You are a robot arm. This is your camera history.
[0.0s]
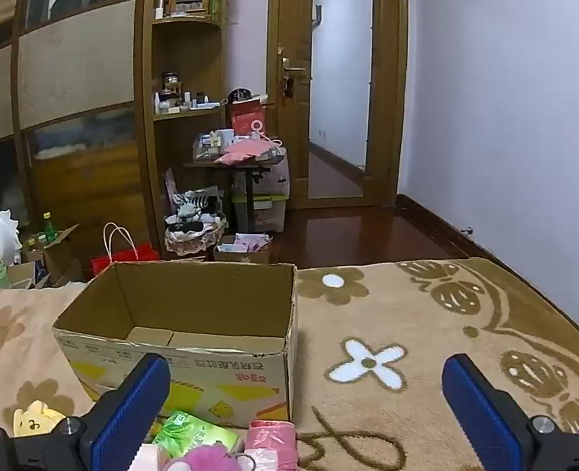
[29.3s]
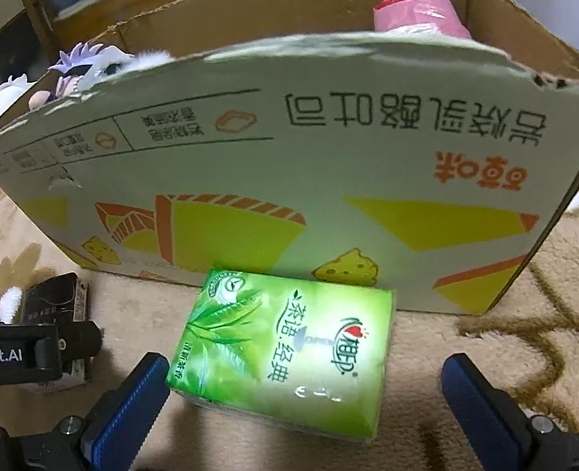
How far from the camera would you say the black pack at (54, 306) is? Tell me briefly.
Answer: Its depth is about 0.14m.
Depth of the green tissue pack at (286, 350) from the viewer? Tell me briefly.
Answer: 0.10m.
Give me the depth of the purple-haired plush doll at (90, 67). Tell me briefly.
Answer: Depth: 0.14m.
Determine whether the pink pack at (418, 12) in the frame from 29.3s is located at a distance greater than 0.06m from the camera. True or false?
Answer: True
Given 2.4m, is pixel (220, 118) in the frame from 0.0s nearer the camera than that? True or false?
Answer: True
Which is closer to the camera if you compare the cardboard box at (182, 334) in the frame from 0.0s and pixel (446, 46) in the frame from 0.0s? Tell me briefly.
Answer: The cardboard box at (182, 334) in the frame from 0.0s is nearer the lens.
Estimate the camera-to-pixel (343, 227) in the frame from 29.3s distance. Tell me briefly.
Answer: 0.09m or so.
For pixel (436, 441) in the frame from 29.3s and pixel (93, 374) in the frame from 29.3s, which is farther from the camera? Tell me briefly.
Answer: Pixel (93, 374) in the frame from 29.3s is further away.
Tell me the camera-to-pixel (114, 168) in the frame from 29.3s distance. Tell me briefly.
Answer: The camera is 0.09m from pixel (114, 168) in the frame from 29.3s.
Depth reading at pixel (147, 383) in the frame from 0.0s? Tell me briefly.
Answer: About 0.08m.
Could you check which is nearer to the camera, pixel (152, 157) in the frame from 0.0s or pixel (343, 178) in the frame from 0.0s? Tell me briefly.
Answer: Pretty sure it's pixel (152, 157) in the frame from 0.0s.
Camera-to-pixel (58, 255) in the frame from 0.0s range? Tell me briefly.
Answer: I'd estimate 1.07m.
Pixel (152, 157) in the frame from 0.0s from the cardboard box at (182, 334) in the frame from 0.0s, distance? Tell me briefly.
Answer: 1.10m or so.
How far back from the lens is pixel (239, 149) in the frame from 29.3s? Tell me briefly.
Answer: It's roughly 0.08m from the lens.
